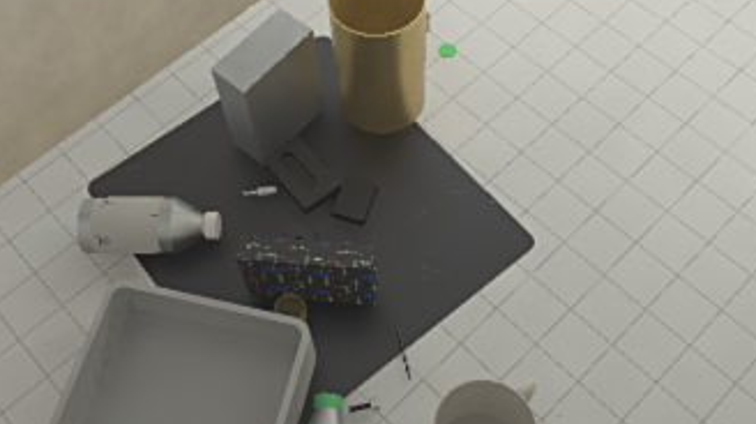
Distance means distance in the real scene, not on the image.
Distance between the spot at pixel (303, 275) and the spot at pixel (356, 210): 13.1cm
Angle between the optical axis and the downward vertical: 28°
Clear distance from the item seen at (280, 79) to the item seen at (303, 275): 14.5cm
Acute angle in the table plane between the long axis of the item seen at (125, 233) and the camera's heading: 85°
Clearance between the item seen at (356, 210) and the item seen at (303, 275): 7.1cm
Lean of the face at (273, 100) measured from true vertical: 0°
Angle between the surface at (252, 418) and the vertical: 90°
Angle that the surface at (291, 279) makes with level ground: 90°
